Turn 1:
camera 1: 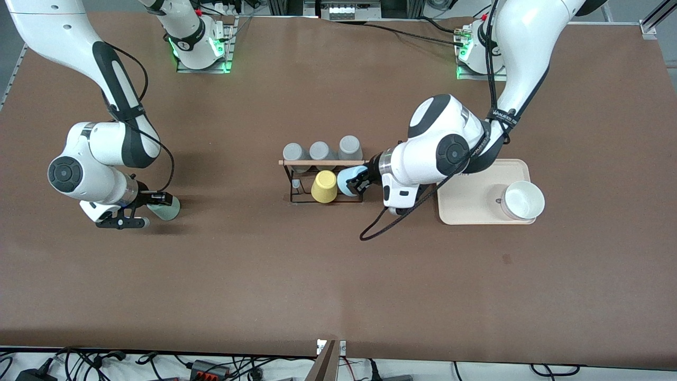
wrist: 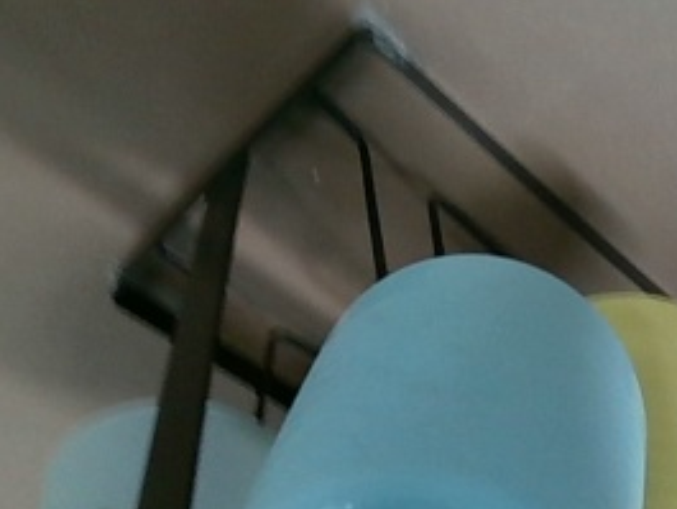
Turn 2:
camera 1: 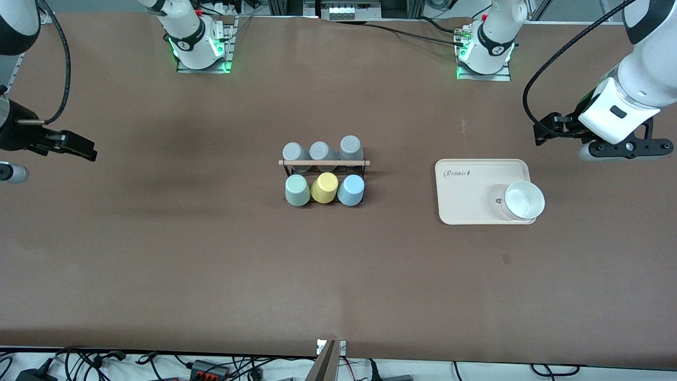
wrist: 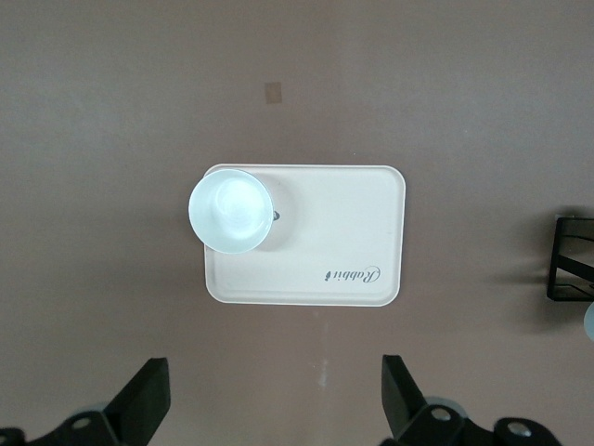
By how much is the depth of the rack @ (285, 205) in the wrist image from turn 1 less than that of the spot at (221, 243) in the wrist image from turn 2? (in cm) 17.1 centimeters.
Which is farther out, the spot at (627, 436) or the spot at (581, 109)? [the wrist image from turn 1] The spot at (581, 109).
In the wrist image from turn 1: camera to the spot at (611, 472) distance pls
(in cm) 14.5 centimeters.
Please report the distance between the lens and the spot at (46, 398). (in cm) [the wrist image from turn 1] 39.9 centimeters.
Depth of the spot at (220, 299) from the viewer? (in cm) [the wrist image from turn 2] 58.9 centimeters.
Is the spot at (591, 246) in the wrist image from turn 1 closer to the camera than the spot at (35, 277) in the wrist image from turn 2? Yes.
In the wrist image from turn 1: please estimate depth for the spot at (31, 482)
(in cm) 42.3 centimeters.
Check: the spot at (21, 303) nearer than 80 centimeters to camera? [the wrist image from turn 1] Yes.
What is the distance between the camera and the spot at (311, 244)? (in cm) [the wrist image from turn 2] 56.5 centimeters.
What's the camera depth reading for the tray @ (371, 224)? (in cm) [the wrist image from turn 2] 55.5 centimeters.
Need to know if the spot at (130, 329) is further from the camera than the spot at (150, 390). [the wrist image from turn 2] Yes.
